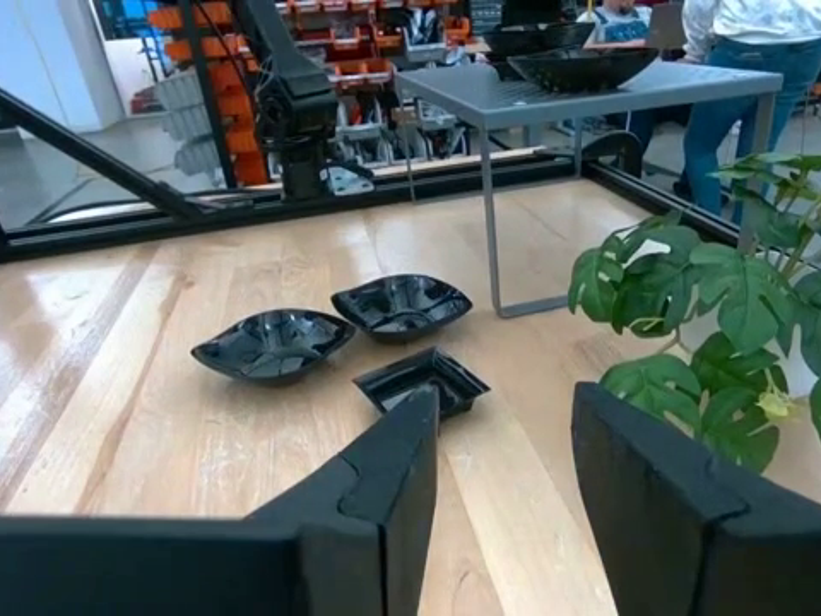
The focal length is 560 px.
Suppose the photo fades out column by column, beginning on the right. Is the glossy black plate at x=279, y=343 gone before the middle of the picture?
no

Pushing the glossy black plate at x=279, y=343 rightward: does that bring it nearer the image centre?
yes

